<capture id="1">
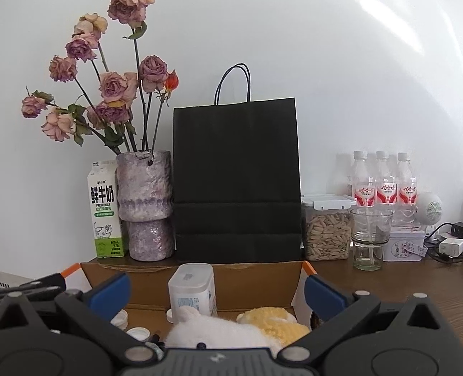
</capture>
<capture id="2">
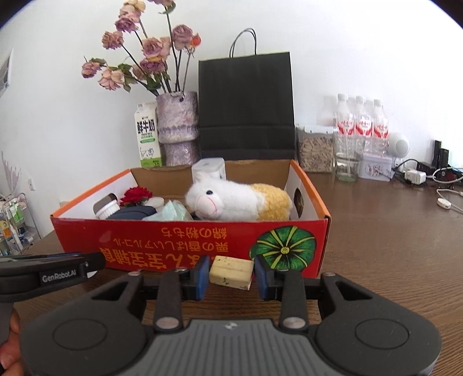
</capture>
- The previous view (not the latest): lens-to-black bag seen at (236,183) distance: 21 in
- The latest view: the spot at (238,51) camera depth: 21 in
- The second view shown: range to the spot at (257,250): 7 in
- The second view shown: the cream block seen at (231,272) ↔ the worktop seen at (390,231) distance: 11 in
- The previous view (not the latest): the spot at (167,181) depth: 22 in
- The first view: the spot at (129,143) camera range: 23 in
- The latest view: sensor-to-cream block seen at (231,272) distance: 5 in
